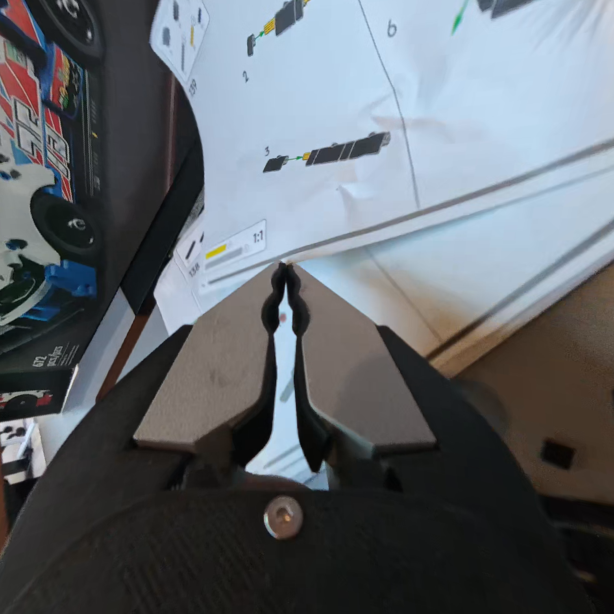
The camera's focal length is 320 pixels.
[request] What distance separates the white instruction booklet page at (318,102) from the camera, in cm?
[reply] About 15.7 cm
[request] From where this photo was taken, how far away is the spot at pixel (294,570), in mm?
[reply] About 46 mm
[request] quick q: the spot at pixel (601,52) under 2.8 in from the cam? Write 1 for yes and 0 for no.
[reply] 0
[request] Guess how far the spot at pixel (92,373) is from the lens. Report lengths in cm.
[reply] About 34.7 cm
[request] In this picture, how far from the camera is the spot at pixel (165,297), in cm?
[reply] About 27.1 cm
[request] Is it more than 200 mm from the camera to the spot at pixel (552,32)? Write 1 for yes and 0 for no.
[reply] 0
